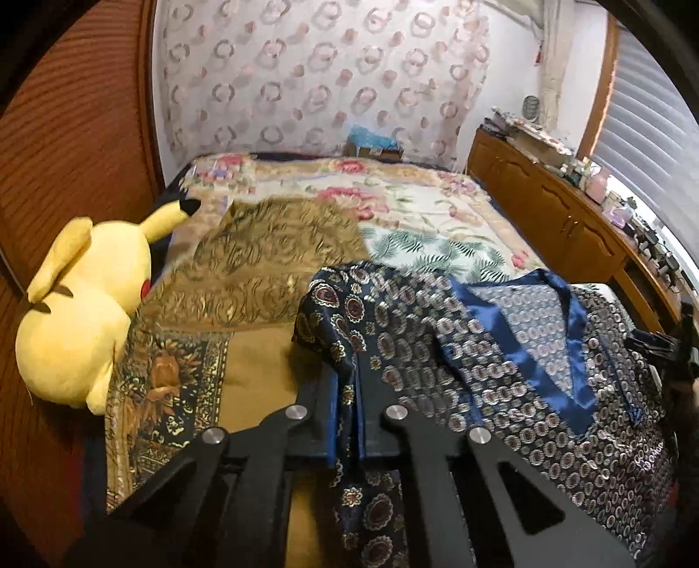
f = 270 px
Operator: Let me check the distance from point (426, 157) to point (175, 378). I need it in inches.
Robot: 83.2
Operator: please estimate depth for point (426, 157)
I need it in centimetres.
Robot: 181.1
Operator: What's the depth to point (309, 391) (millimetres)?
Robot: 91
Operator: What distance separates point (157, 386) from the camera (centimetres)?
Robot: 10.9
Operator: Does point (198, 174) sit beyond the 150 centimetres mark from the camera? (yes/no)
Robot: no
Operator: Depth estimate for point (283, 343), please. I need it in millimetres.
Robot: 143
